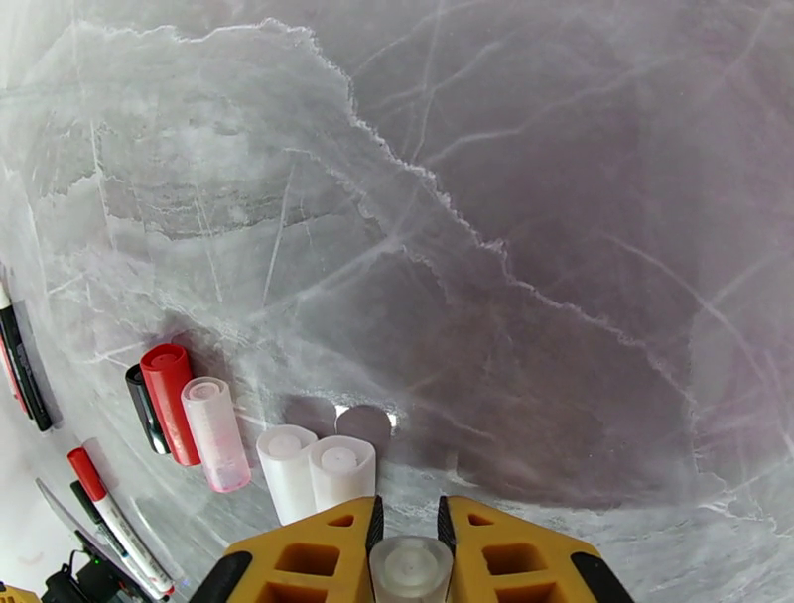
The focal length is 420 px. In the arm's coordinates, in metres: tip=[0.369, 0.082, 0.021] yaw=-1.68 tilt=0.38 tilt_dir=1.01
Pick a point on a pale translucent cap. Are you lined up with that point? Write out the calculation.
Pale translucent cap: at (409, 568)
Spot straight below the gripper: (433, 481)
Offset right in the picture ≈ 0.006 m (measured parallel to the ground, though from here the point appears left of the landing spot)
Offset up in the picture ≈ 0.008 m (measured parallel to the ground, though from here the point appears below the landing spot)
Picture right, in the arm's axes = (cos(yaw), sin(yaw)) = (cos(-1.68), sin(-1.68)) = (-0.109, -0.994)
Picture up, in the arm's axes = (-sin(yaw), cos(yaw)) = (0.994, -0.109)
Move = offset right * picture right + offset up * picture up = 0.006 * (-0.109, -0.994) + 0.008 * (0.994, -0.109) = (0.007, -0.007) m
New position = tip + move = (0.369, 0.082) + (0.007, -0.007) = (0.376, 0.075) m
Distance to move = sqrt(0.007^2 + (-0.007)^2) = 0.010 m
Lined up (within 0.02 m)? 0.010 < 0.02, so yes
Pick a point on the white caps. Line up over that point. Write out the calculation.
White caps: at (316, 475)
Spot straight below the gripper: (433, 481)
Offset right in the picture ≈ -0.026 m
Offset up in the picture ≈ 0.006 m
Picture right, in the arm's axes = (cos(yaw), sin(yaw)) = (cos(-1.68), sin(-1.68)) = (-0.109, -0.994)
Picture up, in the arm's axes = (-sin(yaw), cos(yaw)) = (0.994, -0.109)
Move = offset right * picture right + offset up * picture up = -0.026 * (-0.109, -0.994) + 0.006 * (0.994, -0.109) = (0.009, 0.025) m
New position = tip + move = (0.369, 0.082) + (0.009, 0.025) = (0.378, 0.107) m
Distance to move = sqrt(0.009^2 + 0.025^2) = 0.027 m
Lined up already (within 0.02 m)? 0.027 >= 0.02, so no
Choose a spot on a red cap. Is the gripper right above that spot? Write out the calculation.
Red cap: at (170, 402)
Spot straight below the gripper: (433, 481)
Offset right in the picture ≈ -0.078 m
Offset up in the picture ≈ 0.014 m
Picture right, in the arm's axes = (cos(yaw), sin(yaw)) = (cos(-1.68), sin(-1.68)) = (-0.109, -0.994)
Picture up, in the arm's axes = (-sin(yaw), cos(yaw)) = (0.994, -0.109)
Move = offset right * picture right + offset up * picture up = -0.078 * (-0.109, -0.994) + 0.014 * (0.994, -0.109) = (0.022, 0.076) m
New position = tip + move = (0.369, 0.082) + (0.022, 0.076) = (0.391, 0.158) m
Distance to move = sqrt(0.022^2 + 0.076^2) = 0.079 m
Lined up (within 0.02 m)? 0.079 >= 0.02, so no
